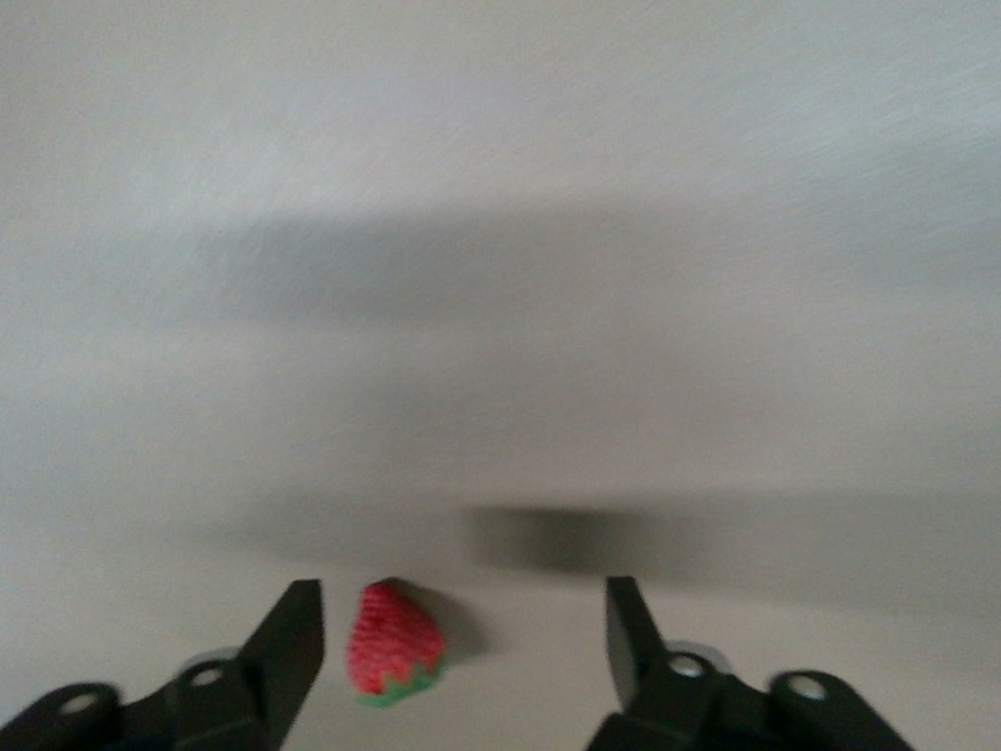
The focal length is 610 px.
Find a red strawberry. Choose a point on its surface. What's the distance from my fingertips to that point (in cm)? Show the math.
Where the fingertips would meet: pixel (464, 598), depth ~ 16.4 cm
Red strawberry: pixel (394, 645), depth ~ 19.1 cm
Ahead = object depth - fingertip depth = 19.1 - 16.4 = 2.7 cm
Right of the fingertips ~ -2.4 cm
Down from the fingertips ~ 2.5 cm
Straight-line distance = sqrt(ahead**2 + right**2 + down**2) = sqrt(2.7**2 + (-2.4)**2 + 2.5**2) = 4.4 cm
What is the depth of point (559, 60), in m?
0.143
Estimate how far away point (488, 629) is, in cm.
19.7
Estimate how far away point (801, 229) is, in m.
0.142
